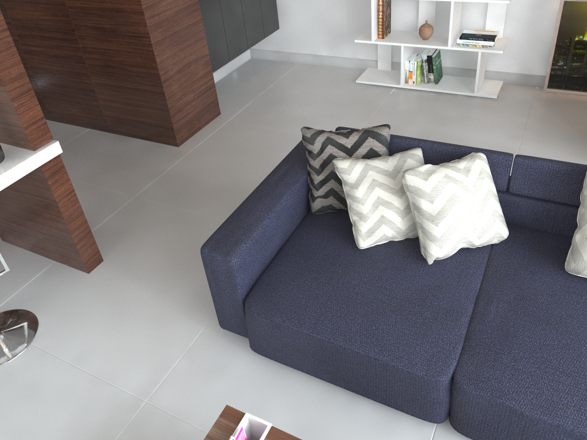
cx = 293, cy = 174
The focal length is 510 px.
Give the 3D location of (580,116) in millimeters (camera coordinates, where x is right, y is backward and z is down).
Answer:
(2012, -3551, -413)

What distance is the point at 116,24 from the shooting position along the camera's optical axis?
3.36 m

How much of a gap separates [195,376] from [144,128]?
2200mm

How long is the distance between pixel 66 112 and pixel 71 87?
12.1 inches

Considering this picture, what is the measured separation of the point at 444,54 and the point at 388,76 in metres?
0.48

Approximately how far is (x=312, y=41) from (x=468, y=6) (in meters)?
1.42

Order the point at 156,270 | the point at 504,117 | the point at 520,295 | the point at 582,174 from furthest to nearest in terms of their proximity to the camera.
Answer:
the point at 504,117 → the point at 156,270 → the point at 582,174 → the point at 520,295

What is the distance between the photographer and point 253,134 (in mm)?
3792

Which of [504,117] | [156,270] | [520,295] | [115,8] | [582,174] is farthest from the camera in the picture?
[504,117]

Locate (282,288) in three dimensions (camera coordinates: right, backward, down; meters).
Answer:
(-0.04, -2.03, 0.46)

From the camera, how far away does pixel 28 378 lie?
2165 millimetres

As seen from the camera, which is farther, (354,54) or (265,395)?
(354,54)

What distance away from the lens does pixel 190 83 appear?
12.2 ft

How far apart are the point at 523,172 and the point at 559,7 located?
211cm

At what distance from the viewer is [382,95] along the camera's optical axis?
412cm

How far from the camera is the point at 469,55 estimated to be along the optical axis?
4.10 metres

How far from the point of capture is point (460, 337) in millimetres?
1777

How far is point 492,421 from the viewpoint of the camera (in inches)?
64.7

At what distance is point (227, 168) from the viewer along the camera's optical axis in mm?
3422

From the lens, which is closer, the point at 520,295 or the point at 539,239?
the point at 520,295

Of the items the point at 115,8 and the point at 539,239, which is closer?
the point at 539,239

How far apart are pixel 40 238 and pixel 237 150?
141 centimetres

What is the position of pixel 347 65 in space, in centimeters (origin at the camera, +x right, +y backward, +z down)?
(49, -467, -101)
